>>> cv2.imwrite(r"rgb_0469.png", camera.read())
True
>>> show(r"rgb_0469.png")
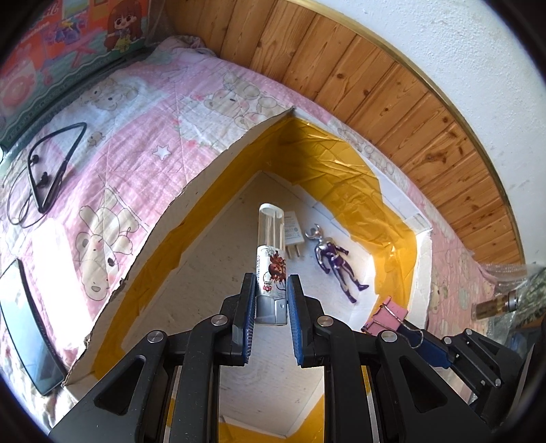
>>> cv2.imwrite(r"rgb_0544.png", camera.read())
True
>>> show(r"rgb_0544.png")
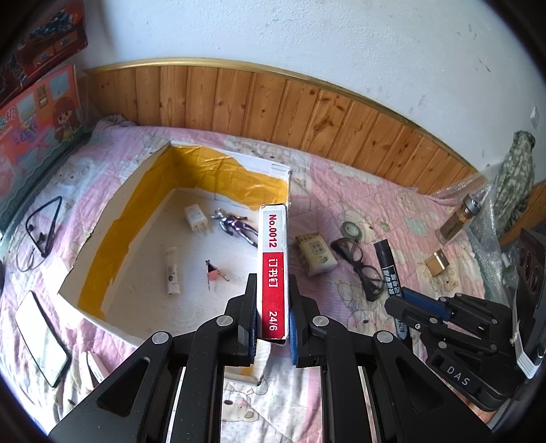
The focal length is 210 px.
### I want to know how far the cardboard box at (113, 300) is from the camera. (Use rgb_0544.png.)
About 24.0 centimetres

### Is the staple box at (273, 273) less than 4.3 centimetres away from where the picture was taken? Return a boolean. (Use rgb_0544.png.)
False

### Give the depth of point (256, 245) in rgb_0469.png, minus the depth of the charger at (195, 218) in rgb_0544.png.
-9.9 centimetres

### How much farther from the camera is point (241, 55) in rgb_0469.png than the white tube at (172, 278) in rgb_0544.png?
9.5 centimetres

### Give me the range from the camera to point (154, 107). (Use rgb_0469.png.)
About 27.9 centimetres

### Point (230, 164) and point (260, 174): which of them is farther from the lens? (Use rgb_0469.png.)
Point (260, 174)

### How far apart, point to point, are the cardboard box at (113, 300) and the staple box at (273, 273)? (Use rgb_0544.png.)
About 29.6 centimetres

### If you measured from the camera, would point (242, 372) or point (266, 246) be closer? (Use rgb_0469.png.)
Point (266, 246)

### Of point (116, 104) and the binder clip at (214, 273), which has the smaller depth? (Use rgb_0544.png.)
The binder clip at (214, 273)

